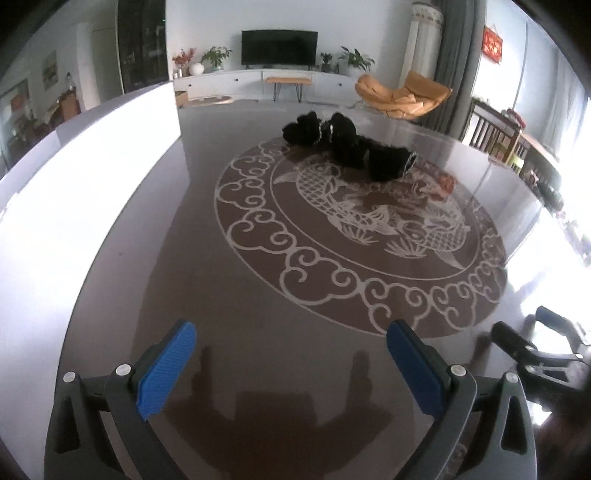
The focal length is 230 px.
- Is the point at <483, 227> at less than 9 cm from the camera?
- no
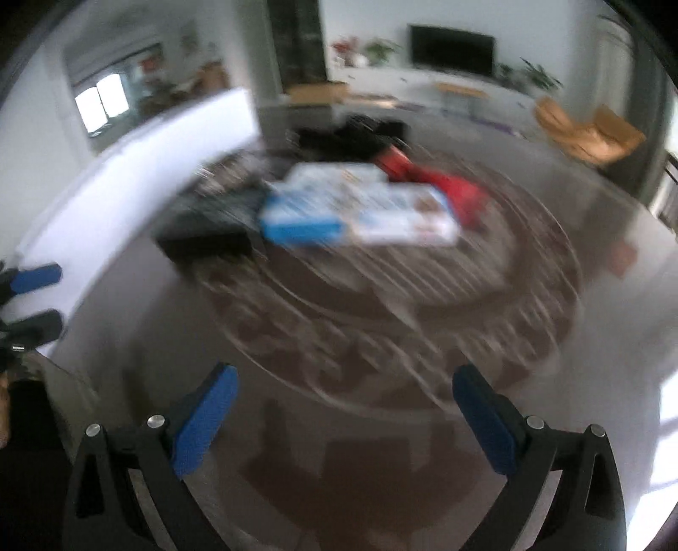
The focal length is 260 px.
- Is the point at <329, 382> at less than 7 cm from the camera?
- no
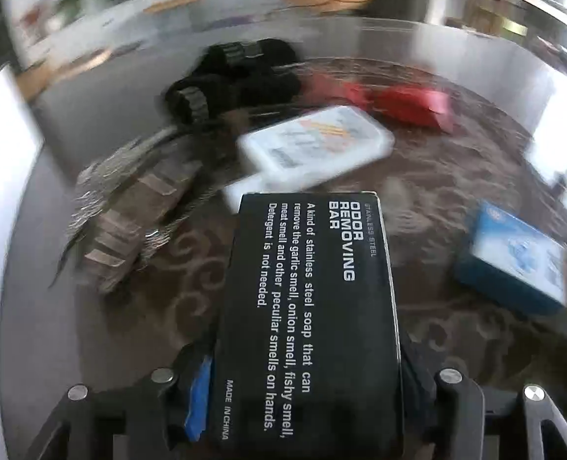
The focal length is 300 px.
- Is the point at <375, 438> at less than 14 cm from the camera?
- yes
